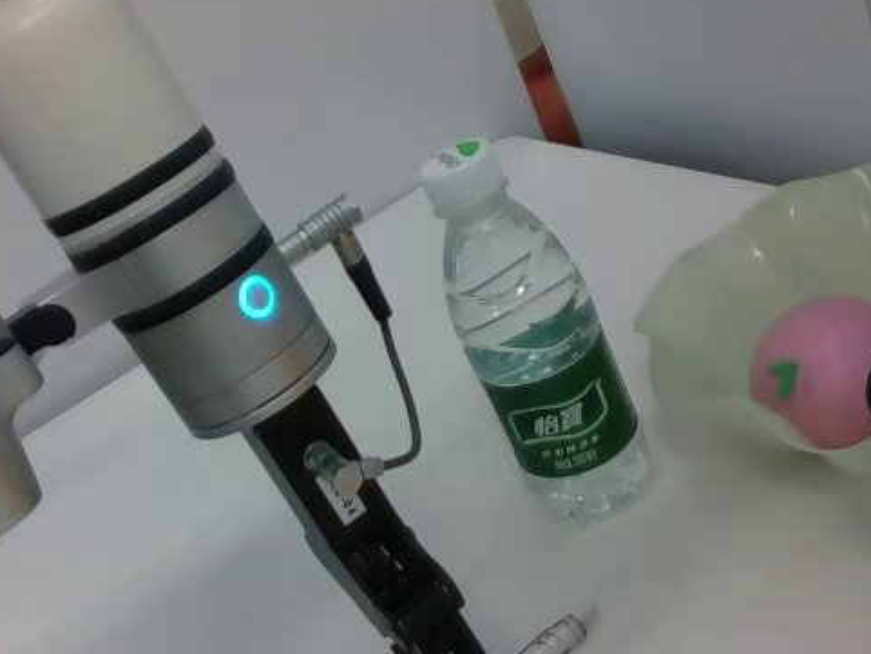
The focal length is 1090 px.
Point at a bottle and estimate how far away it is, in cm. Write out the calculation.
Position in the image: (526, 319)
Endpoints: (453, 147), (607, 511)
Size in the image = sqrt((607 - 453)^2 + (511 - 147)^2) = 395 px
True size: about 18.0 cm
Distance = focal length * true size / size in the image = 1090 * 18.0 / 395 = 49.7 cm
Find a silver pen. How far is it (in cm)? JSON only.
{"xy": [562, 638], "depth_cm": 44.4}
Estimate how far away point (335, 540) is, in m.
0.352
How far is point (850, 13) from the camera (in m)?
0.589
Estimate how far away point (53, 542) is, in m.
0.724
